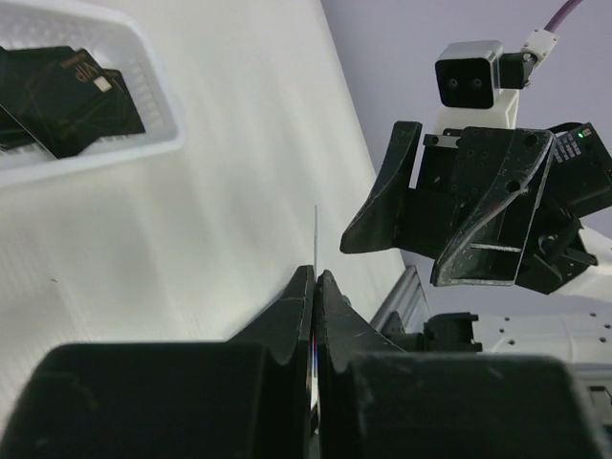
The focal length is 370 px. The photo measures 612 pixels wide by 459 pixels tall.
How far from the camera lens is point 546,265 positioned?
0.337m

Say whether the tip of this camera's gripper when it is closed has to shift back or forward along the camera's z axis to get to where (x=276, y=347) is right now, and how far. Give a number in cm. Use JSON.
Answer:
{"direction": "back", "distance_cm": 7.7}

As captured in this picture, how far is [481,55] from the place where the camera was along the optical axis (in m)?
0.252

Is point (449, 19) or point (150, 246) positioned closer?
point (150, 246)

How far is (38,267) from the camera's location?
0.733 ft

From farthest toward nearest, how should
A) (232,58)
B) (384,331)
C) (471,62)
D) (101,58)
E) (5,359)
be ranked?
(384,331)
(232,58)
(101,58)
(471,62)
(5,359)

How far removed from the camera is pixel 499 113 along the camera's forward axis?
0.272 m

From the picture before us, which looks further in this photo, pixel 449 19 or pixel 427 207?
pixel 449 19

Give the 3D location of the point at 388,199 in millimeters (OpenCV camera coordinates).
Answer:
(57, -23, 274)

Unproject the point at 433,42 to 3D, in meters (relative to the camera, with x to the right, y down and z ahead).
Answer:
(0.243, -0.371, 0.733)

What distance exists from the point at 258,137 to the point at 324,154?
0.569 ft

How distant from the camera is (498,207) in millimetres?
221

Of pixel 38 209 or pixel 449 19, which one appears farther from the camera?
pixel 449 19

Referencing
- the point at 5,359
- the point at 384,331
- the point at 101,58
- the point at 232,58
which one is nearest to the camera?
the point at 5,359

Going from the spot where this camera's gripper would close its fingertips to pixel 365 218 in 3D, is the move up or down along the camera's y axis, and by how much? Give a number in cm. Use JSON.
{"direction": "up", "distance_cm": 2.7}

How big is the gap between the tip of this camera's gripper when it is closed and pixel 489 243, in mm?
140

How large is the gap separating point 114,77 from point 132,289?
0.167 m

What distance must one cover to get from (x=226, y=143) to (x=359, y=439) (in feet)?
1.304

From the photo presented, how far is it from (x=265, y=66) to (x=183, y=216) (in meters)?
0.285

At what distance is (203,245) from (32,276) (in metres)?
0.138

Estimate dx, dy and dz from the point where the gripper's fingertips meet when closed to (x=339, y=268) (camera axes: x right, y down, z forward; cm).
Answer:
(4.2, 3.8, 40.9)

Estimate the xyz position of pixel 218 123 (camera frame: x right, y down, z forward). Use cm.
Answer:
(-9.9, -11.3, 39.8)

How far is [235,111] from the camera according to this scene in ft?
1.405

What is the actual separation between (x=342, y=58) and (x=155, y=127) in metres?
0.614

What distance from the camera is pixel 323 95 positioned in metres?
0.661

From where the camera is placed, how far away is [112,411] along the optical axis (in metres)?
0.030

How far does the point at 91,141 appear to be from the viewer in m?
0.263
